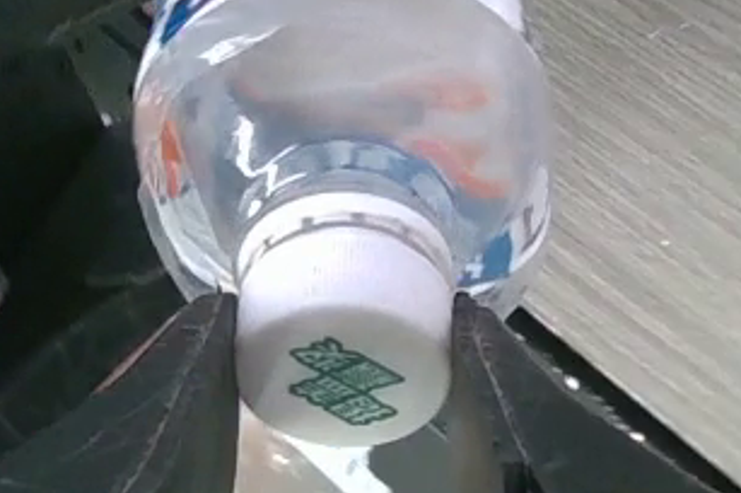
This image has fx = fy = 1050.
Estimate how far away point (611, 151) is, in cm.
36.9
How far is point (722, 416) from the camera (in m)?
0.37
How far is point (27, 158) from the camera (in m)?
0.22
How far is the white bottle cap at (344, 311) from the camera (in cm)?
13.8
